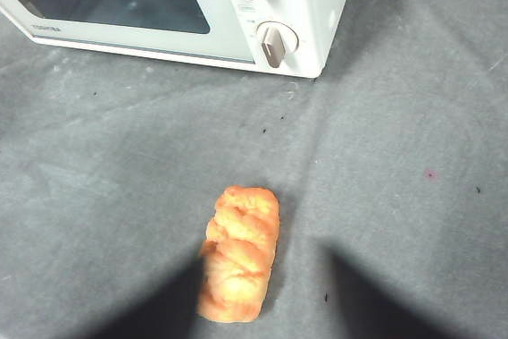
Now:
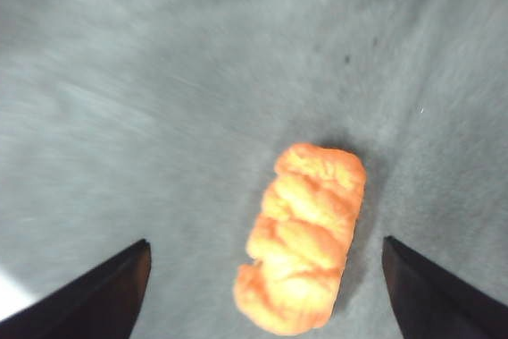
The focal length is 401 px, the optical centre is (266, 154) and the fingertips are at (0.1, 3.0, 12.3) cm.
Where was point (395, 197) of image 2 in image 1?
[303, 222]
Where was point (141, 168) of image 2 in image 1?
[109, 224]
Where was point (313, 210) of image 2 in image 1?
[241, 229]
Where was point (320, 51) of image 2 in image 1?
[244, 126]
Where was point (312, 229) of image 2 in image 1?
[242, 242]
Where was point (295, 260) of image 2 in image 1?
[231, 266]
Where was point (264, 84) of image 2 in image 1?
[205, 152]
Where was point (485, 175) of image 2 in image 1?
[360, 200]
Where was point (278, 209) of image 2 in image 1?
[217, 233]
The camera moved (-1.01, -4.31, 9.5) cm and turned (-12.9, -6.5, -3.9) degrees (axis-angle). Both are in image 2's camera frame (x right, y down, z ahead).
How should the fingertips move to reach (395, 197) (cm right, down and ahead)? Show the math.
Same point in image 1: (303, 222)
Lens distortion: small
Without the rotation = (303, 222) rotated by (12.9, 6.5, 3.9) degrees = (347, 135)
Parallax in y = 135 − 197 = -62 px
Pixels from centre = 135 − 154 = -19 px
Depth = (focal length × move down − pixels from centre × move ahead) ÷ parallax = (401 × (-4.31) − (-19) × 9.5) ÷ (-62) = (-1728.31 − (-180.5)) ÷ (-62) = -1547.81 ÷ (-62) = 25.0 cm
Right of the camera = (x − centre x) × depth ÷ focal length = (395 − 266) × 25.0 ÷ 401 = 8.0 cm
Down from the camera = (y − centre y) × depth ÷ focal length = (197 − 154) × 25.0 ÷ 401 = 2.7 cm
Offset = (right, down, depth) − fingertips = (8.0, 2.7, 25.0) − (0.1, 3.0, 12.3) = (7.9, -0.3, 12.7) cm
Between the fingers? no
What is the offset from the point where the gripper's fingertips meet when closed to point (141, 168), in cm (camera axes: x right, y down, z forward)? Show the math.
Same point in image 1: (109, 224)
Lens distortion: small
Without the rotation = (109, 224) rotated by (12.9, 6.5, 3.9) degrees = (160, 123)
Parallax in y = 123 − 168 = -45 px
Pixels from centre = 123 − 154 = -31 px
Depth = (focal length × move down − pixels from centre × move ahead) ÷ parallax = (401 × (-4.31) − (-31) × 9.5) ÷ (-45) = (-1728.31 − (-294.5)) ÷ (-45) = -1433.81 ÷ (-45) = 31.9 cm
Right of the camera = (x − centre x) × depth ÷ focal length = (141 − 266) × 31.9 ÷ 401 = -9.9 cm
Down from the camera = (y − centre y) × depth ÷ focal length = (168 − 154) × 31.9 ÷ 401 = 1.1 cm
Offset = (right, down, depth) − fingertips = (-9.9, 1.1, 31.9) − (0.1, 3.0, 12.3) = (-10.0, -1.9, 19.6) cm
Between the fingers? no
